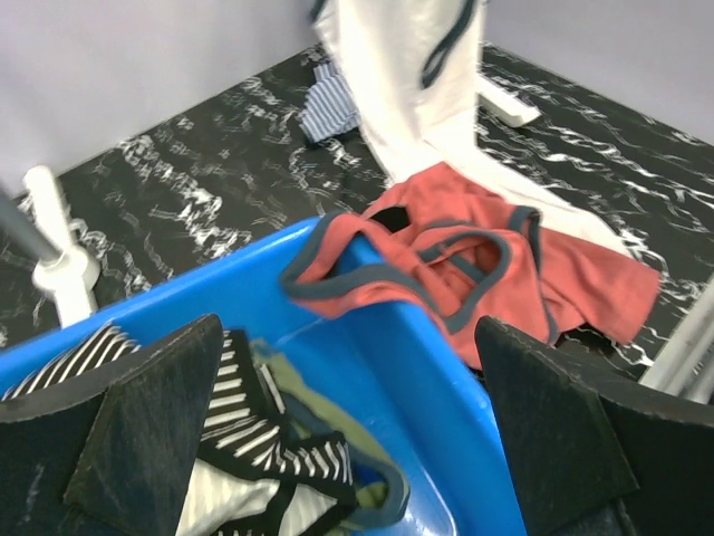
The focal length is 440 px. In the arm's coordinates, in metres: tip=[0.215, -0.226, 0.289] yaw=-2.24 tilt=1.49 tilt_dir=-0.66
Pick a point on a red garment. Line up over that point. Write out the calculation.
Red garment: pixel (460, 265)
Going straight down, the gripper lands at: (359, 464)
Error right in the image ≈ 0.098 m
Error up in the image ≈ 0.190 m
Image right, in the arm's axes = (cos(yaw), sin(yaw)) = (cos(-2.24), sin(-2.24)) = (-0.620, -0.784)
Image up, in the arm's axes = (-sin(yaw), cos(yaw)) = (0.784, -0.620)
Move = error right × image right + error up × image up = 0.098 × (-0.620, -0.784) + 0.190 × (0.784, -0.620) = (0.088, -0.195) m
New position = tip + move = (0.215, -0.226) + (0.088, -0.195) = (0.303, -0.421) m
Length of the move = √(0.088² + (-0.195)²) = 0.214 m
Already lined up (within 0.02 m)? 0.214 ≥ 0.02, so no
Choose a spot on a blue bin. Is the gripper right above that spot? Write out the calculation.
Blue bin: pixel (380, 360)
Going straight down, the gripper lands at: (359, 464)
Error right in the image ≈ 0.018 m
Error up in the image ≈ 0.093 m
Image right, in the arm's axes = (cos(yaw), sin(yaw)) = (cos(-2.24), sin(-2.24)) = (-0.620, -0.784)
Image up, in the arm's axes = (-sin(yaw), cos(yaw)) = (0.784, -0.620)
Move = error right × image right + error up × image up = 0.018 × (-0.620, -0.784) + 0.093 × (0.784, -0.620) = (0.062, -0.072) m
New position = tip + move = (0.215, -0.226) + (0.062, -0.072) = (0.277, -0.298) m
Length of the move = √(0.062² + (-0.072)²) = 0.095 m
Lined up (within 0.02 m)? 0.095 ≥ 0.02, so no
